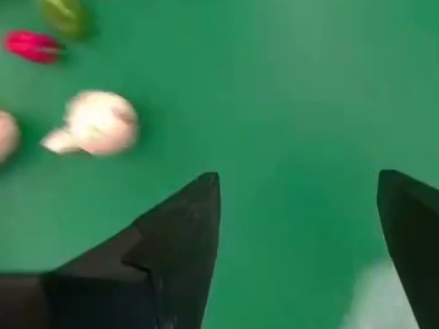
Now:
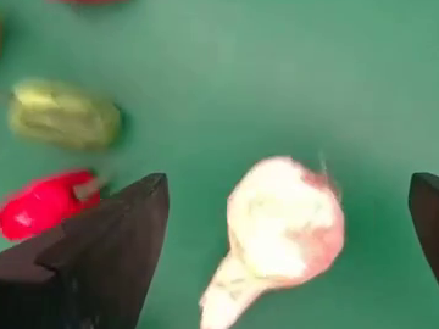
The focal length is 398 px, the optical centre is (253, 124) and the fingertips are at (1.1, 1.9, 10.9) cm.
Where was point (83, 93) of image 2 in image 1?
[77, 10]
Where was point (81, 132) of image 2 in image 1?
[65, 24]
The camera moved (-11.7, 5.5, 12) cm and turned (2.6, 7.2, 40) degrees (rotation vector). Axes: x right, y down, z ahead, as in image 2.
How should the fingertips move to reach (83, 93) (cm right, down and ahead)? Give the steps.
Match in image 1: (77, 10)
Lens distortion: small
Corrected for the turn = (77, 10) rotated by (-2.6, -7.2, -40) degrees = (-11, 187)
Disparity in x = -11 - 83 = -94 px
Pixels from centre = -11 - 253 = -264 px
Depth = (focal length · move right - pixels from centre · move ahead) / disparity = (398 · (-11.7) - (-264) · 12) / (-94) = (-4656.6 - (-3168)) / (-94) = -1488.6 / (-94) = 15.8 cm
Right of the camera = (x - centre x) · depth / focal length = (83 - 253) · 15.8 / 398 = -6.7 cm
Down from the camera = (y - centre y) · depth / focal length = (93 - 124) · 15.8 / 398 = -1.2 cm
Offset = (right, down, depth) - fingertips = (-6.7, -1.2, 15.8) - (1.1, 1.9, 10.9) = (-7.8, -3.1, 4.9) cm
Between the fingers? no
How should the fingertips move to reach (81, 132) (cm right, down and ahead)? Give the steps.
Match in image 1: (65, 24)
Lens distortion: small
Corrected for the turn = (65, 24) rotated by (-2.6, -7.2, -40) degrees = (-13, 207)
Disparity in x = -13 - 81 = -94 px
Pixels from centre = -13 - 253 = -266 px
Depth = (focal length · move right - pixels from centre · move ahead) / disparity = (398 · (-11.7) - (-266) · 12) / (-94) = (-4656.6 - (-3192)) / (-94) = -1464.6 / (-94) = 15.6 cm
Right of the camera = (x - centre x) · depth / focal length = (81 - 253) · 15.6 / 398 = -6.7 cm
Down from the camera = (y - centre y) · depth / focal length = (132 - 124) · 15.6 / 398 = 0.3 cm
Offset = (right, down, depth) - fingertips = (-6.7, 0.3, 15.6) - (1.1, 1.9, 10.9) = (-7.8, -1.6, 4.7) cm
Between the fingers? no
